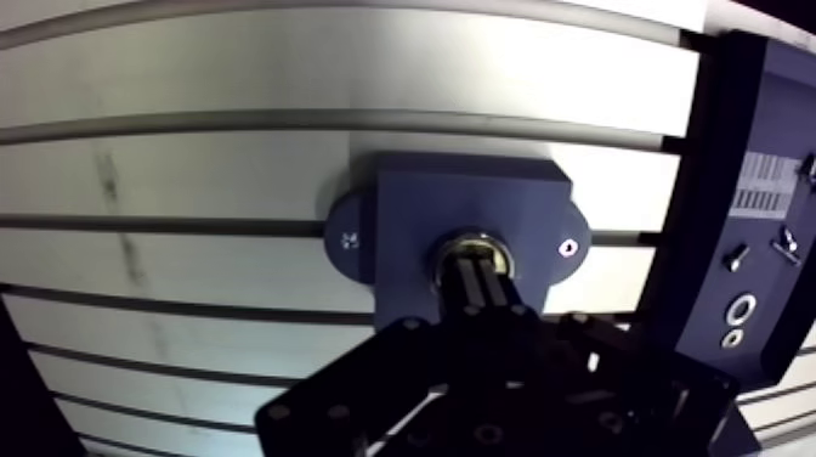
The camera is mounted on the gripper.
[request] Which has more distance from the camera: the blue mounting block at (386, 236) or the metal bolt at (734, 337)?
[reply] metal bolt
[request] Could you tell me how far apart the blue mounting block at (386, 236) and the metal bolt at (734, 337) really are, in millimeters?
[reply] 240
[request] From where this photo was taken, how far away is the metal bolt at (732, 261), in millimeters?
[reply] 201
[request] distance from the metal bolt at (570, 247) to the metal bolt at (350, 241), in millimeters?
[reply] 97
